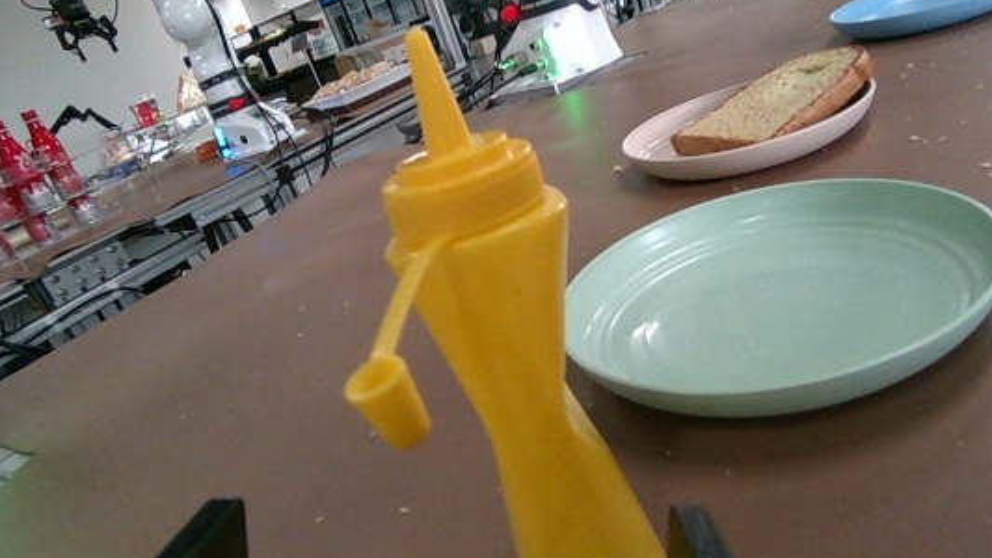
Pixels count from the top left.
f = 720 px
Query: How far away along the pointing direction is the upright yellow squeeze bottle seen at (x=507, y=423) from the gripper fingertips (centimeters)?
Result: Something like 1.2 cm.
